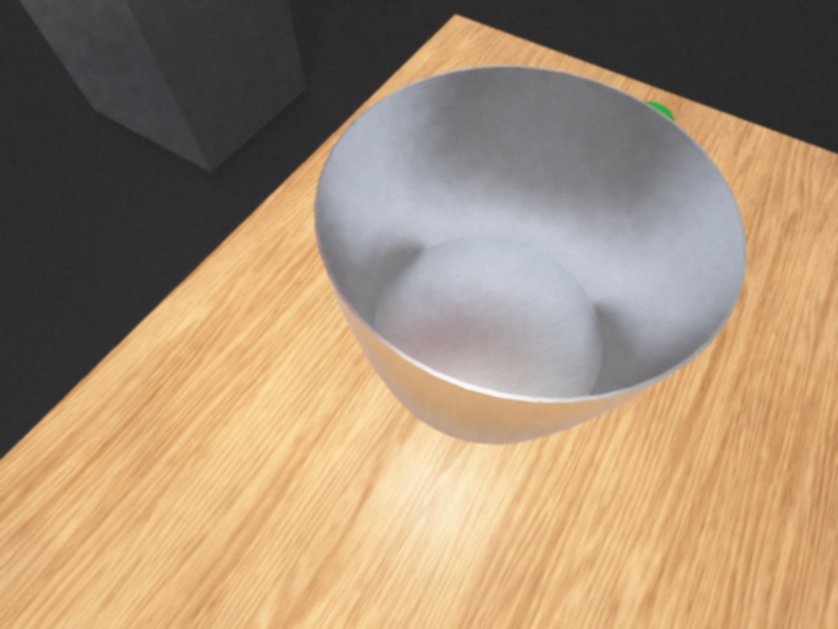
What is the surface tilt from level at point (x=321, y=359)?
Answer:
about 0 degrees
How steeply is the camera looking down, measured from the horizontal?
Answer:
about 61 degrees
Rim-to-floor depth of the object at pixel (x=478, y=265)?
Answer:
about 13.4 centimeters
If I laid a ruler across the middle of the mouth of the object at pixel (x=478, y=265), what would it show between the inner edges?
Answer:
about 19.6 centimeters
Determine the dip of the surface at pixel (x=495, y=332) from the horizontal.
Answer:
about 0 degrees
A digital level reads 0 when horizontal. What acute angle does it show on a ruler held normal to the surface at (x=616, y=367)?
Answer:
about 10 degrees
